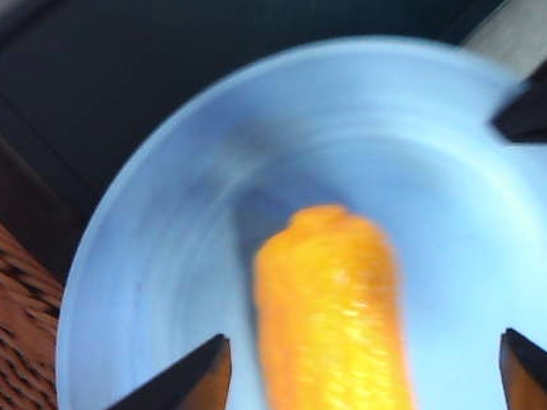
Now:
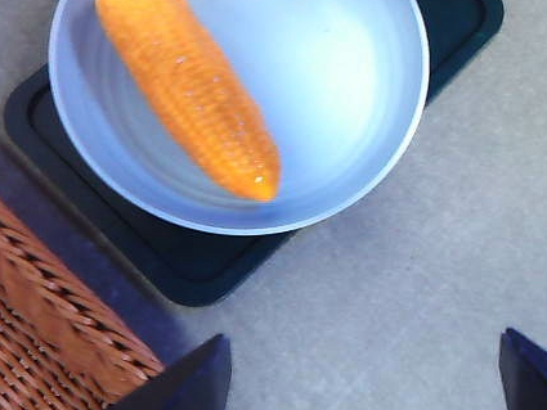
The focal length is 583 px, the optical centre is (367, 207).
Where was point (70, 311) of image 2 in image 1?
[21, 293]
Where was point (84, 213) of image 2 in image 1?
[47, 182]
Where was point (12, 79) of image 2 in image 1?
out of view
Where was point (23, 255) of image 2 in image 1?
out of view
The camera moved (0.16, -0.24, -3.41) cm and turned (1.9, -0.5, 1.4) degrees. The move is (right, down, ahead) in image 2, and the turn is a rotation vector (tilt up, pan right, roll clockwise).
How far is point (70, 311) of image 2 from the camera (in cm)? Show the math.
Same point in image 1: (21, 293)
Lens distortion: small
With the camera's turn undone = (21, 293) rotated by (-1.9, 0.5, -1.4) degrees = (28, 321)
Shift in x = 28 - 70 = -42 px
Pixels from centre = 28 - 367 = -339 px
Depth = (focal length * move right - pixels from centre * move ahead) / shift = (583 * 0.16 - (-339) * (-3.41)) / (-42) = (93.28 - 1155.99) / (-42) = -1062.71 / (-42) = 25.3 cm
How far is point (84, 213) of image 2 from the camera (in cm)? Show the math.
Same point in image 1: (47, 182)
Lens distortion: small
With the camera's turn undone = (47, 182) rotated by (-1.9, 0.5, -1.4) degrees = (54, 209)
Shift in x = 54 - 84 = -30 px
Pixels from centre = 54 - 367 = -313 px
Depth = (focal length * move right - pixels from centre * move ahead) / shift = (583 * 0.16 - (-313) * (-3.41)) / (-30) = (93.28 - 1067.33) / (-30) = -974.05 / (-30) = 32.5 cm
